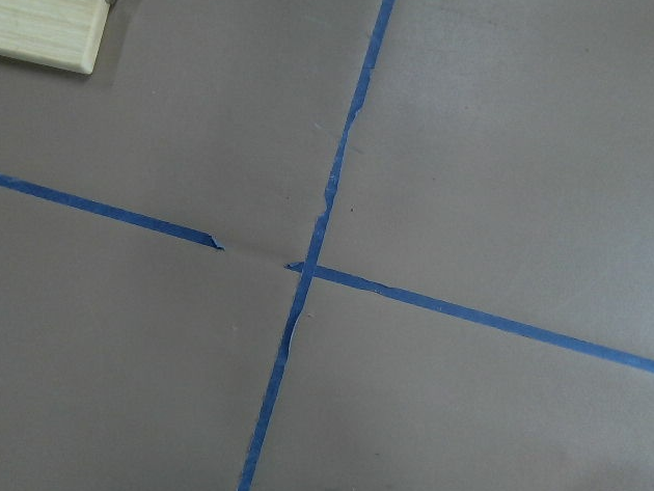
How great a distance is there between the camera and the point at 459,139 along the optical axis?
40.5 centimetres

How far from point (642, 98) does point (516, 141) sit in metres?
0.114

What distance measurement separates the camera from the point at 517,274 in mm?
402

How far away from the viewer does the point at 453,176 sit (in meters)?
0.405

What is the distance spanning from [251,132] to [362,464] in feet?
0.959

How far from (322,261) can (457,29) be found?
228 mm

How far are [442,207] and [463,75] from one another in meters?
0.114

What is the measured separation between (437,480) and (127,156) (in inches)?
14.75

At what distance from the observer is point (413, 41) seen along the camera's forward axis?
408 mm

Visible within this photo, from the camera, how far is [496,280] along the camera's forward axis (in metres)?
0.402

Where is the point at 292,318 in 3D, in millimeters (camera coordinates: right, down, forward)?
(-29, 61, 401)

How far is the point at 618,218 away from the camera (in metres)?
0.403

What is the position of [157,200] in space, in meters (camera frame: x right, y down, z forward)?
(-0.143, -0.038, 0.404)

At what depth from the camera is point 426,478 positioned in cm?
39.7

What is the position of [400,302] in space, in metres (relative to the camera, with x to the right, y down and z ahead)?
(0.061, 0.048, 0.402)

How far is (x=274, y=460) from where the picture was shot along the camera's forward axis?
0.397 metres

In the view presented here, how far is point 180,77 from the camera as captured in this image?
40.8 cm

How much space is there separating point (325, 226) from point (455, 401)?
7.12 inches
